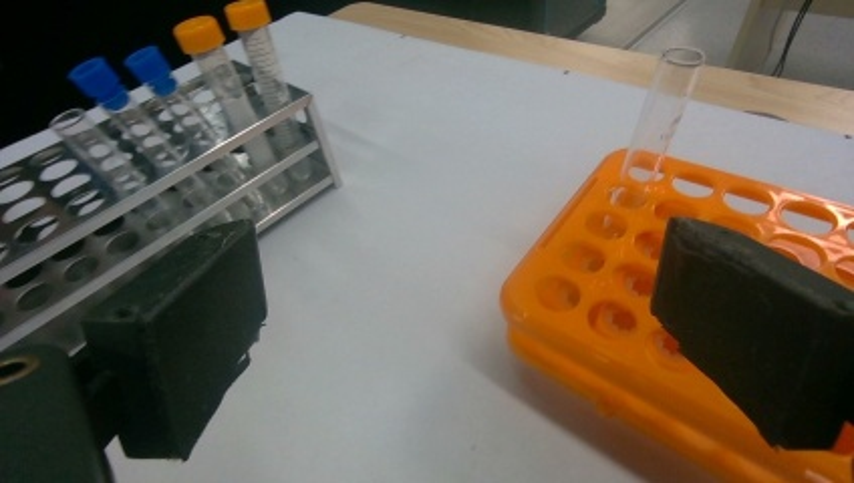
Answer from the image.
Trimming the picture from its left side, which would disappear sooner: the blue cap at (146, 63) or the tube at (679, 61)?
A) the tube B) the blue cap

B

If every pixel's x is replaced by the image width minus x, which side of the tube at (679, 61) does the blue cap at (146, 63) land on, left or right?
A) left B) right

B

